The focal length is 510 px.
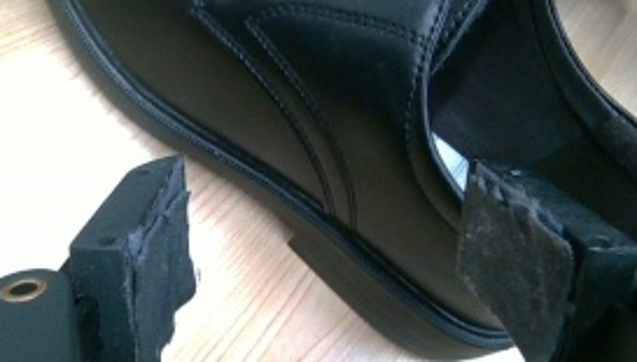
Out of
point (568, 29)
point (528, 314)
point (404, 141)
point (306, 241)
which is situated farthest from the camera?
point (568, 29)

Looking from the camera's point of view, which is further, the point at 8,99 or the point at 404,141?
the point at 8,99

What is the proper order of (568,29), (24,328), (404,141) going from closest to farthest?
(24,328) → (404,141) → (568,29)

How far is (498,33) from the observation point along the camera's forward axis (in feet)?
0.581

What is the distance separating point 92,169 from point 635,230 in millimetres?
178

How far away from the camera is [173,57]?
0.163 m

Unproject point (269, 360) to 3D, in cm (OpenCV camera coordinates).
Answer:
(-1.8, 6.4, 17.8)

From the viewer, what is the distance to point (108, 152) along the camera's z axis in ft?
0.588

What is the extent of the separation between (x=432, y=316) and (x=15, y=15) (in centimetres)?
18.8

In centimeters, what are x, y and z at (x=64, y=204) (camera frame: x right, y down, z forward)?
(-8.7, 0.8, 16.6)

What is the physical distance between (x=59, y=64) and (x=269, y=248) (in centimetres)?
10.6

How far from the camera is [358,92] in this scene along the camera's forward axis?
0.442ft

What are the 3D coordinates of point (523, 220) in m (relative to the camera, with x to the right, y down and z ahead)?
(0.034, 0.007, 0.087)

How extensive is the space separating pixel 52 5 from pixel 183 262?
13.9 cm

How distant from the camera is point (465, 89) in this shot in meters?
0.199

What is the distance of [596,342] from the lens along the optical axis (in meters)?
0.077

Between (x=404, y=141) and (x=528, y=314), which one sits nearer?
(x=528, y=314)

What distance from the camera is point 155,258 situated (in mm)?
79

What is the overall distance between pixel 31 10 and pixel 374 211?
151 millimetres

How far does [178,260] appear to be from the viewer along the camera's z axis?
9.3cm

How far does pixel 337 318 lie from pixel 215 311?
1.87 inches

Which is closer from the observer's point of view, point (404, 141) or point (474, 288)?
point (474, 288)

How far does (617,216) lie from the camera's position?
16.8cm
